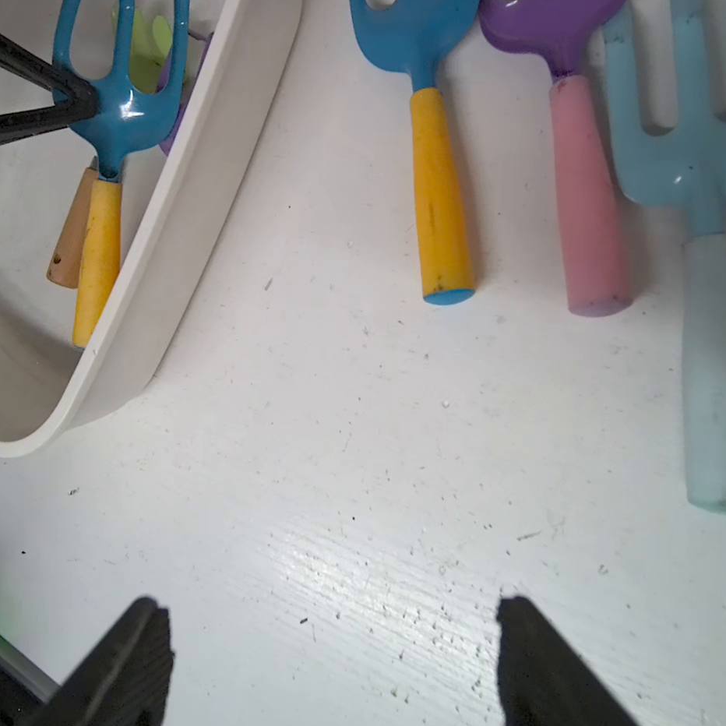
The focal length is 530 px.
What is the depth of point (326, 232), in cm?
30.2
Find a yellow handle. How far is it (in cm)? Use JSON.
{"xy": [440, 197], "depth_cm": 25.6}
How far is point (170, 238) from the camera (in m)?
0.275
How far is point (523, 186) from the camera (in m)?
0.260
